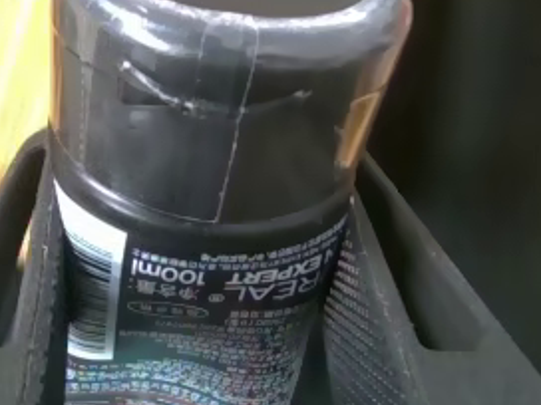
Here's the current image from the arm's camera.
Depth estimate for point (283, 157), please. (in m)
around 0.085 metres
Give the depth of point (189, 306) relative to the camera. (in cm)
around 9.9 centimetres
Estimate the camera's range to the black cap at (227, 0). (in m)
around 0.080 metres
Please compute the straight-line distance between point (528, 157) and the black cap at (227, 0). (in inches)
around 8.9 inches
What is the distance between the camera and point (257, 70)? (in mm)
around 75 millimetres
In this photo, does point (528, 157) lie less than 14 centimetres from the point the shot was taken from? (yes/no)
no
